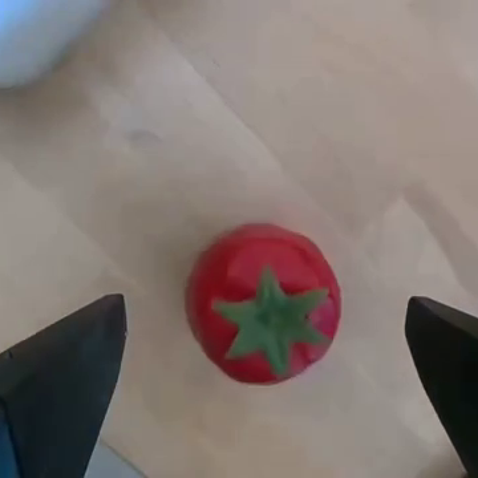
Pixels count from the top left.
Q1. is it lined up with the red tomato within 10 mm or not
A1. nope

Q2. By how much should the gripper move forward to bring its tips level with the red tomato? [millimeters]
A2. 48 mm

